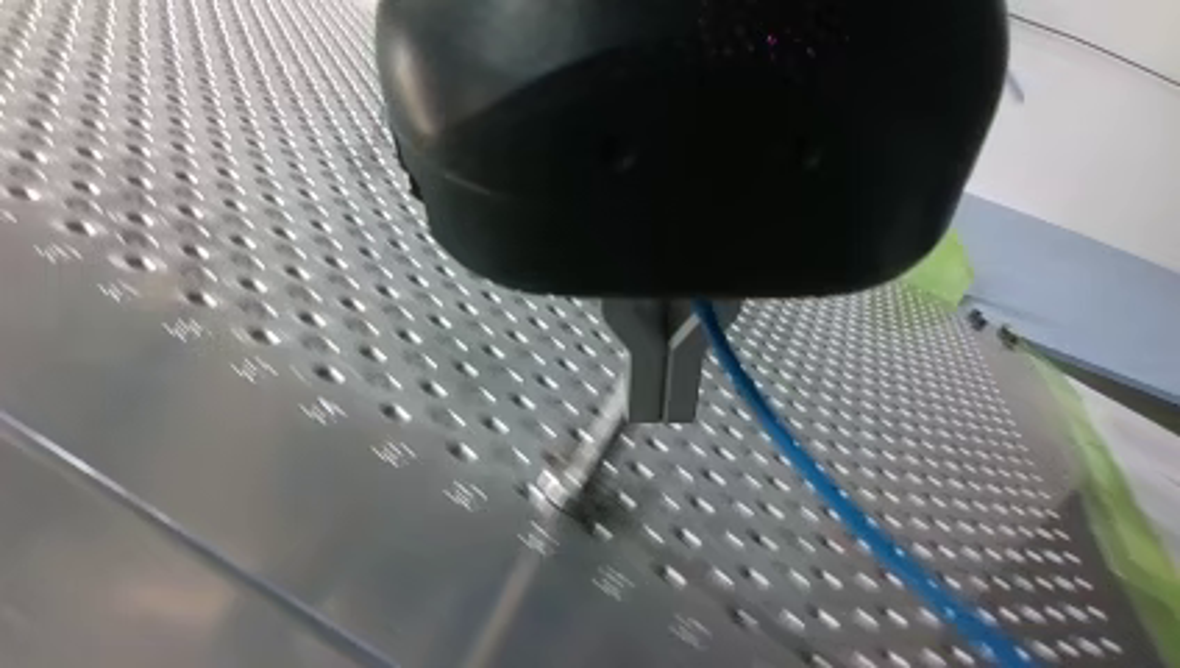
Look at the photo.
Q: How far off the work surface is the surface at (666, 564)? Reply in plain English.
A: It's 0 millimetres up.
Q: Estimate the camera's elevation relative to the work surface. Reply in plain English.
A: It's 110 millimetres up.
